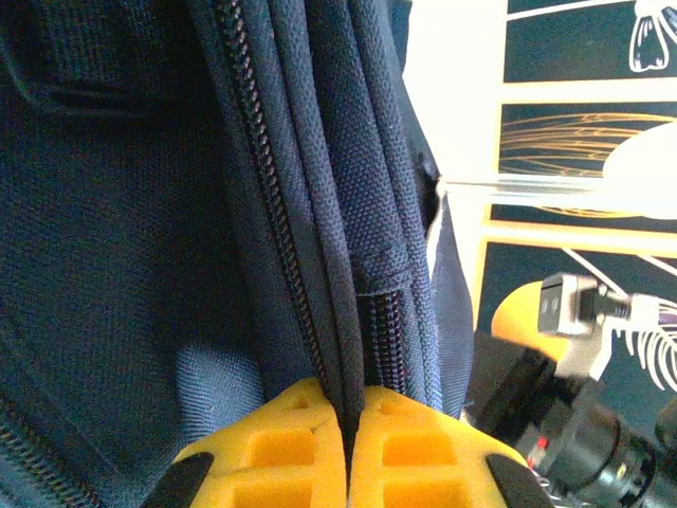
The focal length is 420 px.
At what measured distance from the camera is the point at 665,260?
0.690 meters

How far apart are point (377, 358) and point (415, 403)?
12 millimetres

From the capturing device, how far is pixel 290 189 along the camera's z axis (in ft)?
0.244

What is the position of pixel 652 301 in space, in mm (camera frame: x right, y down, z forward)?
(198, 28, 259)

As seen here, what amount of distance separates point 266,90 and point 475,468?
68 millimetres

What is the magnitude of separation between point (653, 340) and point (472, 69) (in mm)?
521

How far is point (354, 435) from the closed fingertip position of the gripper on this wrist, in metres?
0.021

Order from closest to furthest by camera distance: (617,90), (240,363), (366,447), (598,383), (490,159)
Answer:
(366,447) < (240,363) < (598,383) < (617,90) < (490,159)

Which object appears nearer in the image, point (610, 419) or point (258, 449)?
point (258, 449)

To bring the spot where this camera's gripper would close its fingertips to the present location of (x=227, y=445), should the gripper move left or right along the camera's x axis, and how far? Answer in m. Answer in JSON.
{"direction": "left", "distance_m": 0.019}

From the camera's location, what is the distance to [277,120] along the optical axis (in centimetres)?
7.2

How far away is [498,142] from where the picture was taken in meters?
0.682

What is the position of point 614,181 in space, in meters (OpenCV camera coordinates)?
(0.480, -0.130, 0.716)

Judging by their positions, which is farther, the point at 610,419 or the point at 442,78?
the point at 442,78

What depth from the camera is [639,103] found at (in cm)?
53.2

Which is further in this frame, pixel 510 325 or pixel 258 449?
pixel 510 325

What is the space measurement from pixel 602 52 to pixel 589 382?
415 mm

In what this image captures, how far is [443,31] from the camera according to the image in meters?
0.483

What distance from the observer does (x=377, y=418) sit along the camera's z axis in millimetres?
75

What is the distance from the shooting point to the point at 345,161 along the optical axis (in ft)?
0.265

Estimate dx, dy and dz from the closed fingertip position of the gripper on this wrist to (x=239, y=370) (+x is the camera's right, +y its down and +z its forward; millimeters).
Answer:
(-27, -4, 18)

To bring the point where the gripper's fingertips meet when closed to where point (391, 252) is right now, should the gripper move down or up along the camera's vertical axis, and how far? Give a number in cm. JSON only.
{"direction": "up", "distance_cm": 3.5}

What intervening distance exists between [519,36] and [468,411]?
1.402ft

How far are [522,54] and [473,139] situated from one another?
199 mm

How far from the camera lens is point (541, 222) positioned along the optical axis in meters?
0.769

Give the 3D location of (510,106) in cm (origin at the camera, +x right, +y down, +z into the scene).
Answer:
(24.7, -21.3, 59.1)

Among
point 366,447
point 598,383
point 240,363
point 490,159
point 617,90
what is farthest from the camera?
point 490,159
